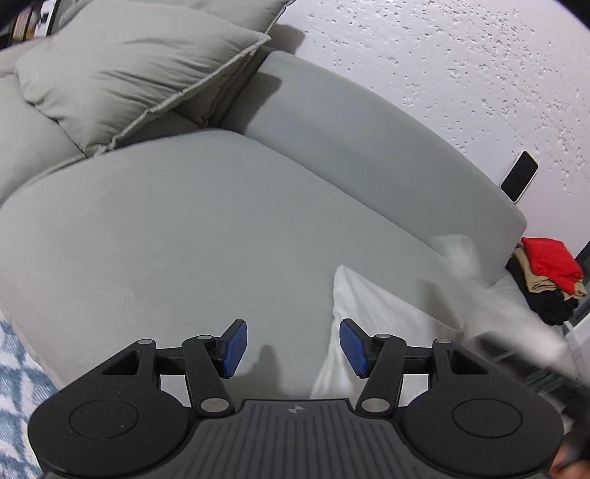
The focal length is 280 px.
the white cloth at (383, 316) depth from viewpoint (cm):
33
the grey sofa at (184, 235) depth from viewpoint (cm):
28
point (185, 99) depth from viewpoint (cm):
45
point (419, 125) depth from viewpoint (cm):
56
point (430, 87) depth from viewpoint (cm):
57
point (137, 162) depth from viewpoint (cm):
34
